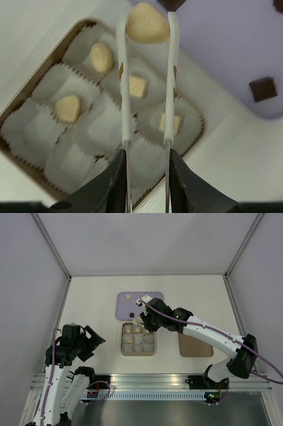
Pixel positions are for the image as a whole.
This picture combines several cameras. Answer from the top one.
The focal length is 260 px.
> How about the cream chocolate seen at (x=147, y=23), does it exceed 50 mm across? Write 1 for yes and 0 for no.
0
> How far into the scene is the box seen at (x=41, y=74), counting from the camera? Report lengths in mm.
292
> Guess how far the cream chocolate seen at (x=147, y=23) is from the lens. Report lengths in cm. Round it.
17
